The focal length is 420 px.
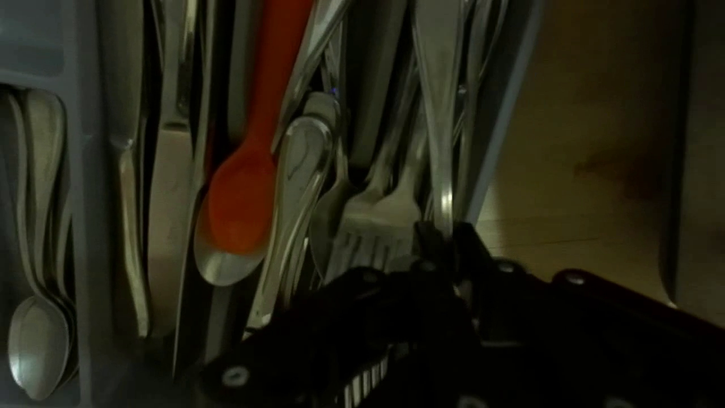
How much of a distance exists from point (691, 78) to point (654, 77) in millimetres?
63

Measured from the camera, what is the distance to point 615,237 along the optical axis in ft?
0.896

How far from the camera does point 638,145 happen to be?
25.0 centimetres

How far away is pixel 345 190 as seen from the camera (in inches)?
8.68

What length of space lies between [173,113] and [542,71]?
0.625 ft

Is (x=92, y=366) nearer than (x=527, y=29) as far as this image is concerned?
No

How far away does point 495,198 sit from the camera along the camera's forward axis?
0.255 metres

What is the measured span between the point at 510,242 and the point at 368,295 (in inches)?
7.14

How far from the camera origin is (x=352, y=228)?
0.217 meters

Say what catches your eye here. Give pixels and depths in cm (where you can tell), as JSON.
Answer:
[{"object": "narrow silver utensil handle", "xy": [439, 73]}, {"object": "orange-red spoon", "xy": [243, 192], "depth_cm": 20.4}, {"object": "fork", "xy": [376, 229], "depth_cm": 21.4}]

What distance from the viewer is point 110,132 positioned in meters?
0.190

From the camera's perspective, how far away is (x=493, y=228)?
26.3 cm

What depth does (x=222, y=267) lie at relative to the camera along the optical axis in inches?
8.40

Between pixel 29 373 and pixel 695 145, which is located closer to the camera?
pixel 695 145

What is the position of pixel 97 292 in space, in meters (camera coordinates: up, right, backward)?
(-0.045, -0.139, -0.215)

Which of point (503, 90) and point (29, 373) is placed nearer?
point (503, 90)

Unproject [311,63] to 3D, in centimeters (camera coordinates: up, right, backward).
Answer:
(6.6, -2.5, -19.3)

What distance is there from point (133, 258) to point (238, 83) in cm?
10.9
